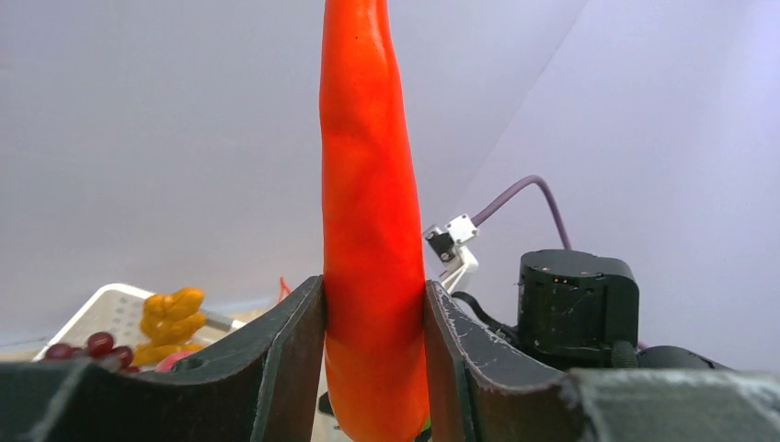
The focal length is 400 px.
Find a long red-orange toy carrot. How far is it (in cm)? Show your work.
Pixel: (374, 273)
Endpoints: (322, 222), (418, 219)
Apparent size = sqrt((418 - 322)^2 + (222 - 219)^2) = 96 px
Actual size ≈ 3.0 cm
Depth = focal length * actual size / apparent size = 400 * 3.0 / 96 = 12.5 cm
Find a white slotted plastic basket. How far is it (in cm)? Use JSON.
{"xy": [109, 313], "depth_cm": 45.0}
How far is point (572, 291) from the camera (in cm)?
23.8
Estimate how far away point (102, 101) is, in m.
0.346
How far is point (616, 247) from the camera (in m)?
0.655
